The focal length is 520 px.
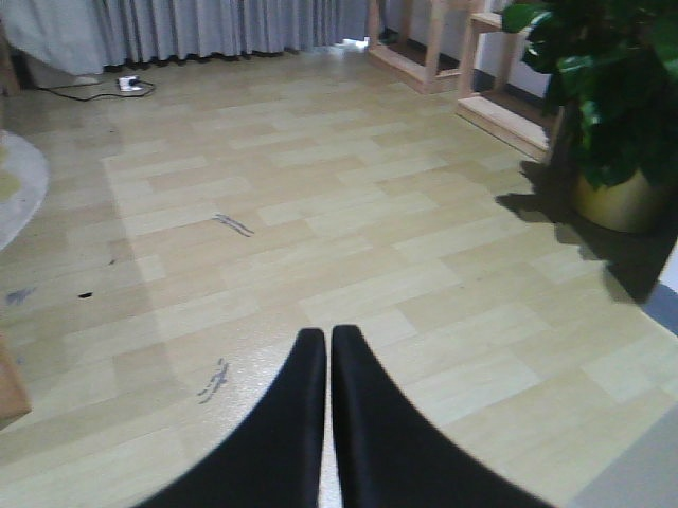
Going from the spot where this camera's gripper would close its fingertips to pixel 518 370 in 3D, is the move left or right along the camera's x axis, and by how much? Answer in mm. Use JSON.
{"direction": "right", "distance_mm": 462}

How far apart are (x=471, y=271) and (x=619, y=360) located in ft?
1.46

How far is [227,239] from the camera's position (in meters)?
1.69

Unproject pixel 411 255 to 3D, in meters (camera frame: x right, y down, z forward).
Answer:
(0.264, 0.076, 1.649)

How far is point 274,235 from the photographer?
1712 mm

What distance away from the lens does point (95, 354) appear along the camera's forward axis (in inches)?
50.05

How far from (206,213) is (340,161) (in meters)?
0.64

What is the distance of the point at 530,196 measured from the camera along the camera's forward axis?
6.511ft

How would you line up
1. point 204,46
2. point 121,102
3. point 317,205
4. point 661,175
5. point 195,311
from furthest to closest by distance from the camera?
point 204,46 > point 121,102 > point 317,205 > point 661,175 > point 195,311

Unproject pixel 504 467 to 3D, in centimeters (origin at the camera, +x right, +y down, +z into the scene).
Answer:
(35.6, 47.6, 106.6)

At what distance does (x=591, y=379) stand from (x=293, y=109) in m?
1.83

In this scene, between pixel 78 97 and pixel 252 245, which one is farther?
pixel 78 97

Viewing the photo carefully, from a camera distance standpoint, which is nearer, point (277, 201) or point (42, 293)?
point (42, 293)

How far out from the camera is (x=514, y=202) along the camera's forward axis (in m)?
1.94

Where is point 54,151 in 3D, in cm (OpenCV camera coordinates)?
(-110.9, -32.4, 214.4)

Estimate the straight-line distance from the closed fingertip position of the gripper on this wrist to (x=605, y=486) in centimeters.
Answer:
115.9

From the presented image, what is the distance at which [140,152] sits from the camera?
2.16 m

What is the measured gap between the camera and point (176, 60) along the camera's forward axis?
10.396 ft

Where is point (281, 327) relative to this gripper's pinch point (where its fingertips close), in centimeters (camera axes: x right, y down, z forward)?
(-12.1, 22.1, 124.8)

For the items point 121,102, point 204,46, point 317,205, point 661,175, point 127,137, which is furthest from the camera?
point 204,46

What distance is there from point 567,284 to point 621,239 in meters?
0.36

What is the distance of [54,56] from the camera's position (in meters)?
2.60

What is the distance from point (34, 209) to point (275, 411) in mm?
1953

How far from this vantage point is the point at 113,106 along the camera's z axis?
2.56 metres

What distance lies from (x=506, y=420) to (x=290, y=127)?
165.5 centimetres

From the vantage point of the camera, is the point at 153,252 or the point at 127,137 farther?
the point at 127,137

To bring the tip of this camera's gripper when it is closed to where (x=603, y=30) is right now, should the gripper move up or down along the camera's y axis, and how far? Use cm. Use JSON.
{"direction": "up", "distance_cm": 61.4}
